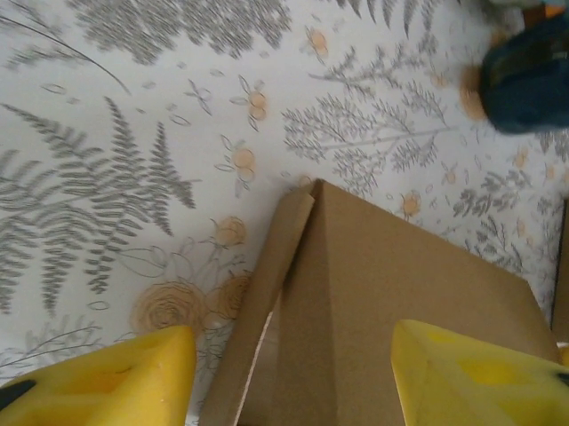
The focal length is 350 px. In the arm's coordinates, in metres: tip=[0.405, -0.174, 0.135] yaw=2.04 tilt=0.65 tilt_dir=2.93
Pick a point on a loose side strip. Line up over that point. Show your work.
Loose side strip: at (257, 303)
Spot straight below the gripper: (206, 281)
Error right in the picture ≈ 0.022 m
Error up in the picture ≈ -0.010 m
Picture right, in the arm's axes = (cos(yaw), sin(yaw)) = (cos(2.04), sin(2.04)) = (-0.452, 0.892)
Picture up, in the arm's axes = (-sin(yaw), cos(yaw)) = (-0.892, -0.452)
Move = error right × picture right + error up × picture up = 0.022 × (-0.452, 0.892) + (-0.010) × (-0.892, -0.452) = (-0.001, 0.024) m
Goal = tip + move = (0.405, -0.174) + (-0.001, 0.024) = (0.404, -0.150) m
Distance to move = √((-0.001)² + 0.024²) = 0.024 m
Lined up before the move (within 0.02 m)? 0.024 ≥ 0.02, so no
